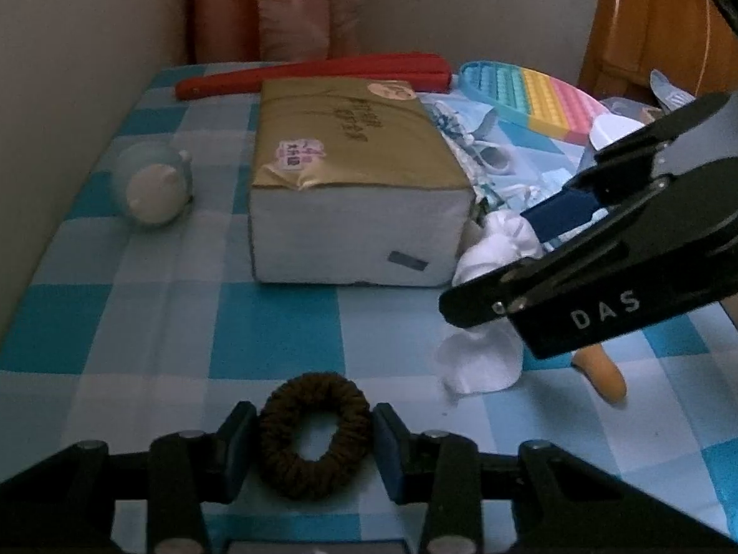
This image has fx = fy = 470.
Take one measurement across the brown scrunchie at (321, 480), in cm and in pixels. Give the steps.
Actual size ≈ 4.4 cm
Edge pixels: (312, 502), (317, 372)
Apparent size = √((317 - 312)² + (502 - 372)²) = 130 px
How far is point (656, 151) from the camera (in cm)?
14.4
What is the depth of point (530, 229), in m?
0.20
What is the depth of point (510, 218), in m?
0.20
